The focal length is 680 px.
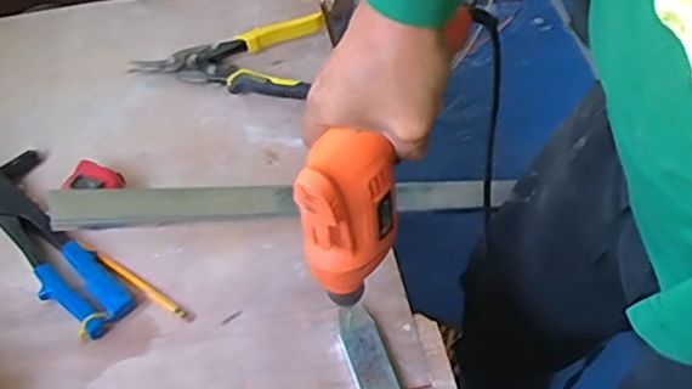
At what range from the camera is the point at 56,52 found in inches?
34.58

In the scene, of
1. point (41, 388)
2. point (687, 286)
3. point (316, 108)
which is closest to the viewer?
point (687, 286)

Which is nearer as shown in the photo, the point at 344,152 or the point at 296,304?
the point at 344,152

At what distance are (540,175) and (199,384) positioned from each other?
393mm

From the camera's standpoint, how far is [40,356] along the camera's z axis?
0.648 m

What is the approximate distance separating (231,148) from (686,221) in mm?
538

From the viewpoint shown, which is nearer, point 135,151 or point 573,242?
point 573,242

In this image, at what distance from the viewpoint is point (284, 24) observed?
0.862 metres

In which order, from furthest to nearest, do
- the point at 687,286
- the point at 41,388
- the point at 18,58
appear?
1. the point at 18,58
2. the point at 41,388
3. the point at 687,286

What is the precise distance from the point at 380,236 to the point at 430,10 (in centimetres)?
17.6

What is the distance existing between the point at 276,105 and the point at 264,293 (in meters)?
0.257

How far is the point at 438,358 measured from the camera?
0.640 m

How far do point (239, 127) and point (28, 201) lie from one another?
24.2cm

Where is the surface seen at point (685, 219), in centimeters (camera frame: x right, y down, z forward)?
(16.9, 1.2, 34.2)

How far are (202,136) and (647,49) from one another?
575 millimetres

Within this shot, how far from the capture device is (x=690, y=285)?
1.146ft

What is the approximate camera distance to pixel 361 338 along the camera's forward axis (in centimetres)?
64.1

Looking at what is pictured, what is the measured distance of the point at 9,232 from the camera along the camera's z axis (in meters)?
0.691

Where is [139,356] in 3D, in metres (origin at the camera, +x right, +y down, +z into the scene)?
(-0.195, 0.152, 0.644)

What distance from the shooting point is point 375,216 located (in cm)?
48.0

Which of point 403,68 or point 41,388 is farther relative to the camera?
point 41,388

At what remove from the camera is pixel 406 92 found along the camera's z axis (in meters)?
0.416

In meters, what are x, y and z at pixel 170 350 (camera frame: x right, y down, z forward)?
(-0.166, 0.148, 0.648)
